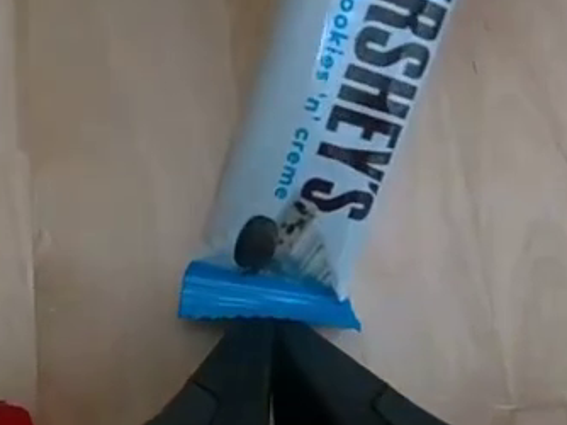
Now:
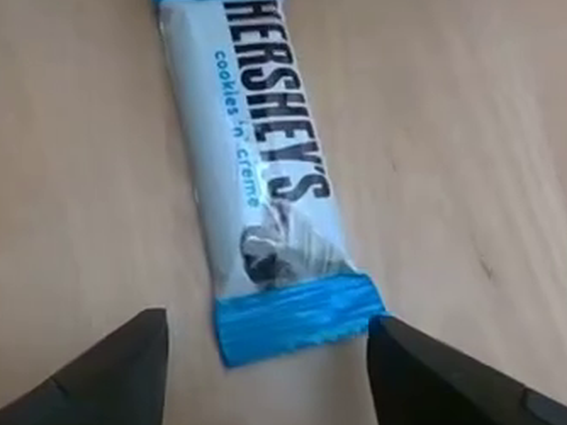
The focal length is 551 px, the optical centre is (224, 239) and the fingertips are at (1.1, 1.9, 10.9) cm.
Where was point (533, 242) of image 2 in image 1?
out of view
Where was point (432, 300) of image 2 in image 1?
[512, 207]
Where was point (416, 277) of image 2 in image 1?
[496, 184]
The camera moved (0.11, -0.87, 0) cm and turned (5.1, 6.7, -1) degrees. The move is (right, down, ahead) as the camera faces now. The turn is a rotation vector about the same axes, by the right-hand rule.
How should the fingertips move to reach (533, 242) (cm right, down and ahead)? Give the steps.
Match in image 1: out of view, so can't triangulate
Depth ≈ 12.7 cm
Right of the camera = (x - centre x) · depth / focal length = (533 - 224) · 12.7 / 551 = 7.1 cm
Down from the camera = (y - centre y) · depth / focal length = (242 - 239) · 12.7 / 551 = 0.1 cm
From the fingertips = (right, down, depth) - fingertips = (7.1, 0.1, 12.7) - (1.1, 1.9, 10.9) = (6.0, -1.8, 1.8) cm
Between the fingers? no
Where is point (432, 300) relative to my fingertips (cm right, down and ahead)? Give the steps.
Match in image 1: (512, 207)
Lens distortion: small
Without the rotation = (512, 207) rotated by (-5.1, -6.7, 1) degrees = (434, 261)
Disparity in y = 261 - 300 = -39 px
Pixels from centre = 261 - 239 = 22 px
Depth = (focal length · move down - pixels from centre · move ahead) / disparity = (551 · (-0.87) - 22 · 0) / (-39) = (-479.37 - 0) / (-39) = -479.37 / (-39) = 12.3 cm
Right of the camera = (x - centre x) · depth / focal length = (432 - 224) · 12.3 / 551 = 4.6 cm
Down from the camera = (y - centre y) · depth / focal length = (300 - 239) · 12.3 / 551 = 1.4 cm
From the fingertips = (right, down, depth) - fingertips = (4.6, 1.4, 12.3) - (1.1, 1.9, 10.9) = (3.5, -0.5, 1.4) cm
Between the fingers? maybe
